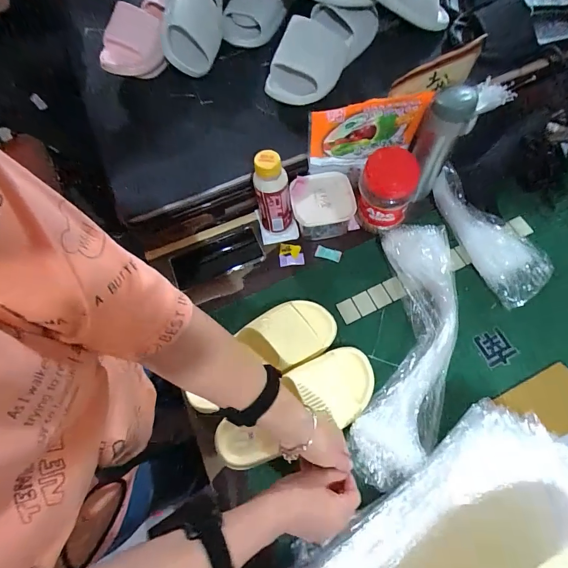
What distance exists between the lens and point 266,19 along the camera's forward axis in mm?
725

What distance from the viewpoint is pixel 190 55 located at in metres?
0.63

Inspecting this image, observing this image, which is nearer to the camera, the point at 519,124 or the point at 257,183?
the point at 257,183

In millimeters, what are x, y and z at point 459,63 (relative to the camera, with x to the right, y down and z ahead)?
(260, -326, 502)

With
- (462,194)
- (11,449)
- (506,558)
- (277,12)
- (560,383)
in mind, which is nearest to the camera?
(11,449)

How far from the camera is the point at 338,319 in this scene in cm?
60.8

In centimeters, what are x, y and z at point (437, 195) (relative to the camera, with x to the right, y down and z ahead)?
(29.2, -16.8, 65.8)

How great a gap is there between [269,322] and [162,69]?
511 mm

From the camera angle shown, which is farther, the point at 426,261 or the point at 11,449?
the point at 426,261

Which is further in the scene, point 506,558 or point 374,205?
point 374,205

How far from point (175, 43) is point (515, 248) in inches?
27.44

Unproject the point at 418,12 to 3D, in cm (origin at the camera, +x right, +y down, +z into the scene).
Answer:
(26.3, -52.9, 66.0)

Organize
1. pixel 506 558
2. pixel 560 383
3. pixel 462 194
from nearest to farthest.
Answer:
pixel 506 558, pixel 560 383, pixel 462 194

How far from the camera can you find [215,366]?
0.32m

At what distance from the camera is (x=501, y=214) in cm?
65.4

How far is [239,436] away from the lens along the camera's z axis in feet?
1.74

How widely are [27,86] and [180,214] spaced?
41.9cm

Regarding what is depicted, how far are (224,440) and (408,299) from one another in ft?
1.19

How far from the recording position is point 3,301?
8.31 inches

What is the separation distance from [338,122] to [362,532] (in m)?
0.55

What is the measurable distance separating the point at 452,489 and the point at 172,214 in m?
0.57

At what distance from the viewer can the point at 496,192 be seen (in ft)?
2.17

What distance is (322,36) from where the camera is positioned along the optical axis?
0.59m
